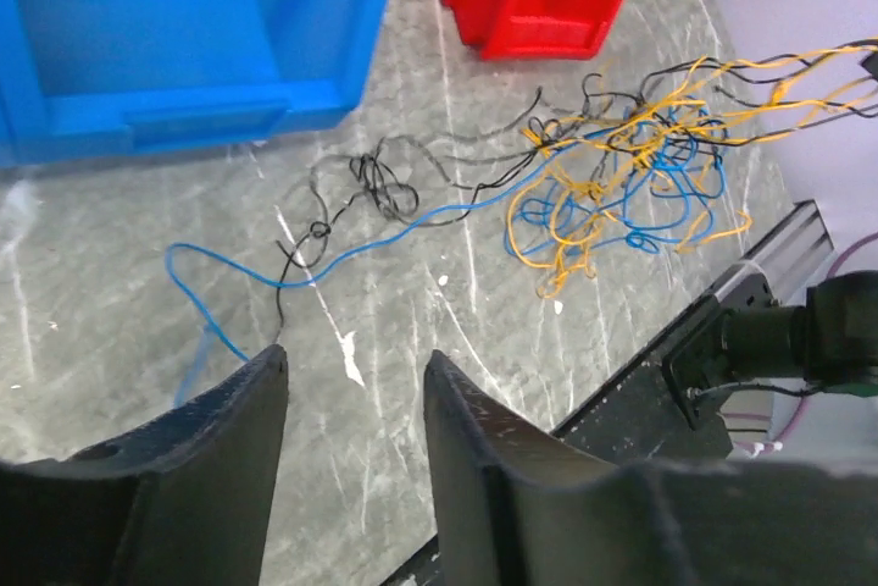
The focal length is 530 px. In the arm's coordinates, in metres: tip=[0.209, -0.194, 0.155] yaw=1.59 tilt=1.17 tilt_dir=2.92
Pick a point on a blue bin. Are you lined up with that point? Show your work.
Blue bin: pixel (11, 82)
Going straight down, the gripper lands at: (230, 381)
Error right in the picture ≈ -0.101 m
Error up in the picture ≈ 0.092 m
Picture right, in the arm's axes = (cos(yaw), sin(yaw)) = (cos(1.59), sin(1.59)) = (-0.019, 1.000)
Picture up, in the arm's axes = (-sin(yaw), cos(yaw)) = (-1.000, -0.019)
Move = error right · picture right + error up · picture up = -0.101 · (-0.019, 1.000) + 0.092 · (-1.000, -0.019) = (-0.090, -0.103) m
Goal = tip + move = (0.209, -0.194) + (-0.090, -0.103) = (0.119, -0.297) m
Distance to move = √((-0.090)² + (-0.103)²) = 0.137 m
Lined up (within 0.02 m)? 0.137 ≥ 0.02, so no
